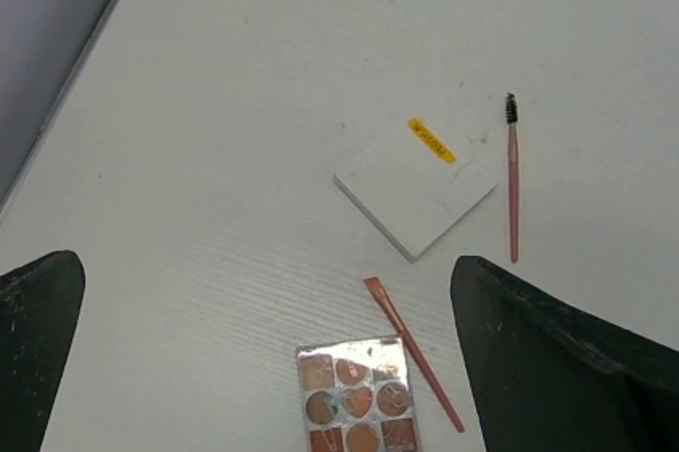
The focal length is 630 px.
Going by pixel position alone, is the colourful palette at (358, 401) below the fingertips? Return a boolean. true
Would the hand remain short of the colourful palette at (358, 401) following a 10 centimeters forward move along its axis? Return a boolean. false
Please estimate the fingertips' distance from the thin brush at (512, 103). about 33.1 centimeters
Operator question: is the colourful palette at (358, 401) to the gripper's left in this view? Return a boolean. false
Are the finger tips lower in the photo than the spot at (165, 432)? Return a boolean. false
